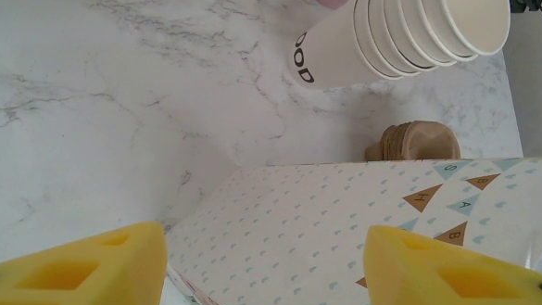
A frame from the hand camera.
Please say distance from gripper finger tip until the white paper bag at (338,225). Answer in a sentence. Distance from the claw tips to the white paper bag at (338,225) is estimated at 3.5 in.
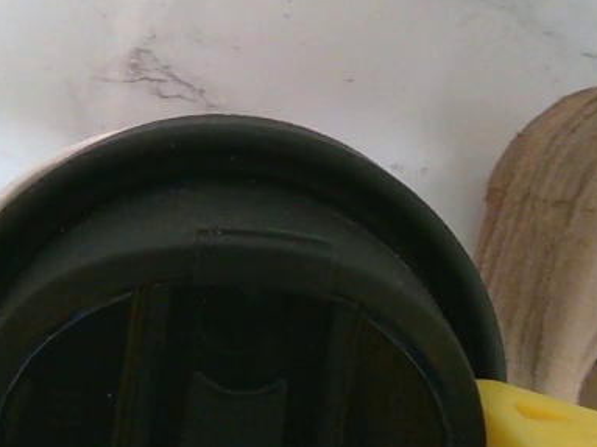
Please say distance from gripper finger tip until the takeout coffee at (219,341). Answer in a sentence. Distance from the claw tips to the takeout coffee at (219,341) is estimated at 0.9 in.
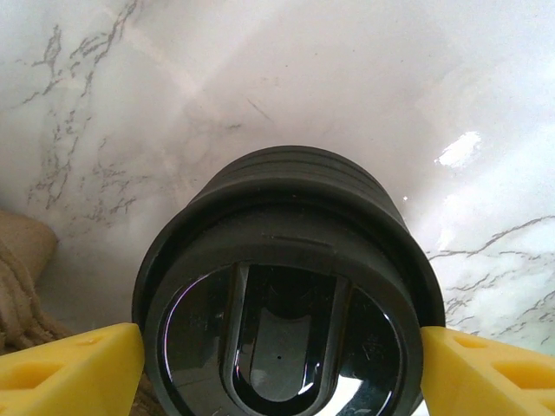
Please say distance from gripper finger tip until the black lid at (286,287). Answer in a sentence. Distance from the claw tips to the black lid at (286,287) is estimated at 0.8 in.
